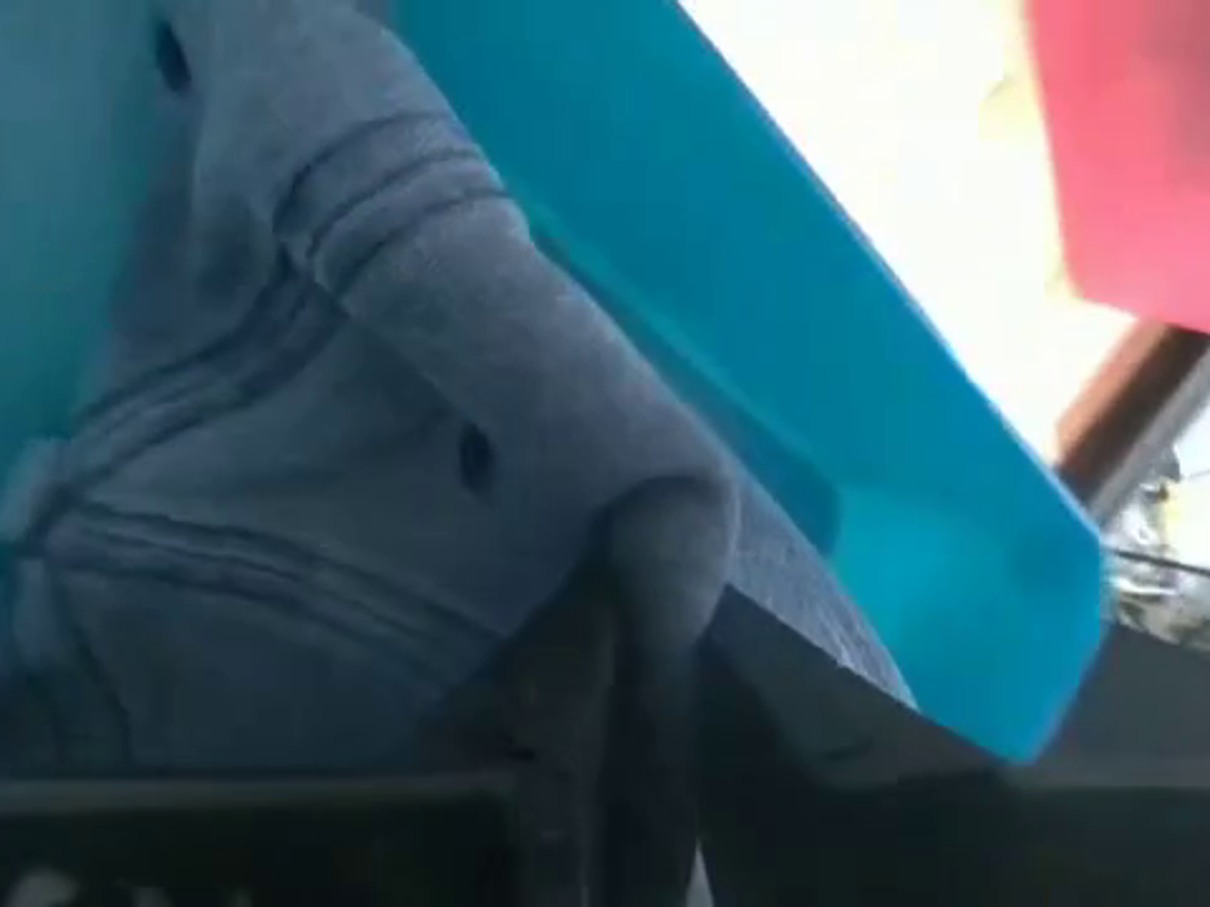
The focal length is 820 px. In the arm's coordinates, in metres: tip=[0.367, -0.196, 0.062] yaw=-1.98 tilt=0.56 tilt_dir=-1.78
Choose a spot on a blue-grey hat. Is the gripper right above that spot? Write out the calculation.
Blue-grey hat: at (656, 535)
Going straight down, the gripper lands at: (469, 491)
Offset right in the image ≈ -0.009 m (measured parallel to the ground, though from here the point appears right of the landing spot)
Offset up in the image ≈ 0.015 m (measured parallel to the ground, though from here the point appears below the landing spot)
Image right, in the arm's axes = (cos(yaw), sin(yaw)) = (cos(-1.98), sin(-1.98)) = (-0.398, -0.917)
Image up, in the arm's axes = (-sin(yaw), cos(yaw)) = (0.917, -0.398)
Move = offset right × image right + offset up × image up = -0.009 × (-0.398, -0.917) + 0.015 × (0.917, -0.398) = (0.017, 0.002) m
Goal = tip + move = (0.367, -0.196) + (0.017, 0.002) = (0.384, -0.194) m
Distance to move = √(0.017² + 0.002²) = 0.017 m
Lined up (within 0.02 m)? 0.017 < 0.02, so yes
